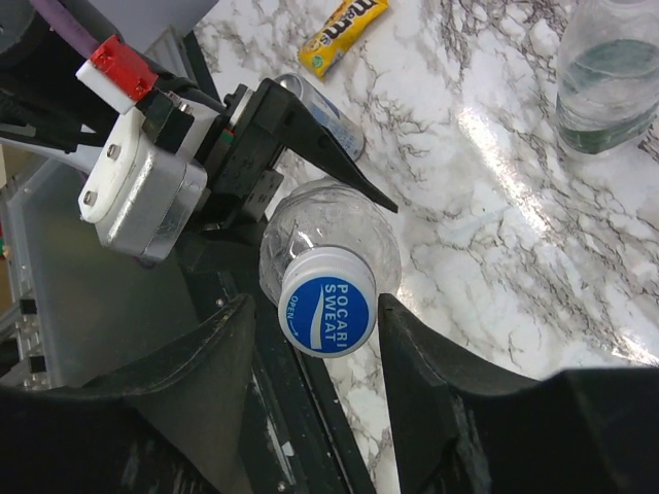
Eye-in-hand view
Prompt: distance camera the blue-and-white cap located at [327, 303]
Give it in cm. Answer in a sentence.
Response: That's 12.3 cm.

Prompt: Can I get the width of the blue-and-white cap located at [327, 303] in cm? Tell me briefly.
Response: Looks like 3.0 cm.

Prompt: Kindly provide the distance between the can located at [331, 117] and the blue-and-white cap located at [327, 303]. Give it in cm. Answer in a sentence.
Response: It's about 31.8 cm.

